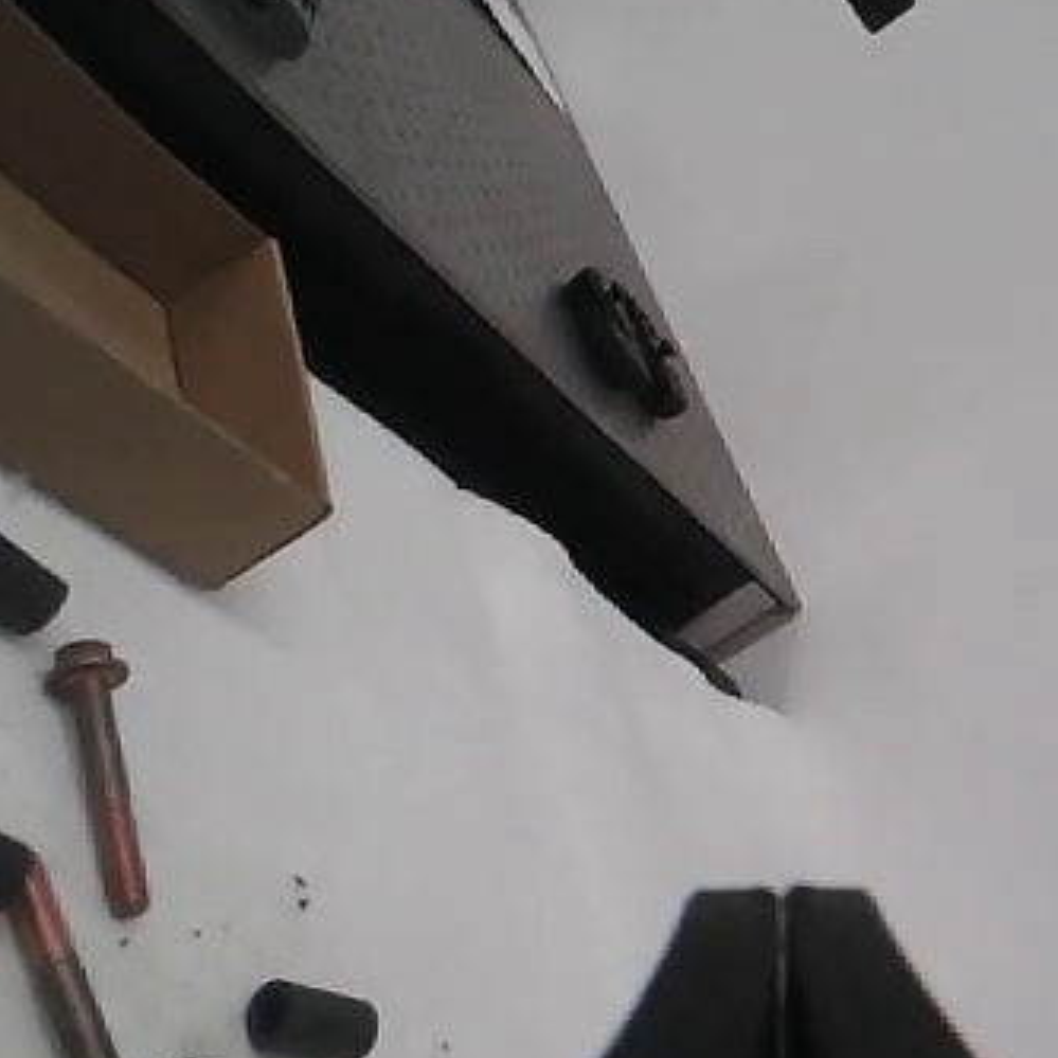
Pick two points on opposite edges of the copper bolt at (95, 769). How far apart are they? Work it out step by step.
Real span ~ 6.7 cm
Edge pixels: (84, 643), (107, 900)
Span in the image = sqrt((107 - 84)**2 + (900 - 643)**2) = 258 px
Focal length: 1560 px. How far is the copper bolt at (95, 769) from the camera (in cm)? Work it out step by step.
Distance from the camera = focal length * real span / span in the image = 1560 * 6.7 / 258 = 40.5 cm
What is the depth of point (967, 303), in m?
1.16
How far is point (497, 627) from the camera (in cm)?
71.5
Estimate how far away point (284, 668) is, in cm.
51.6
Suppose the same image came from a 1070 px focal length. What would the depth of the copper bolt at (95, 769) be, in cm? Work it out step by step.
Distance from the camera = focal length * real span / span in the image = 1070 * 6.7 / 258 = 27.8 cm
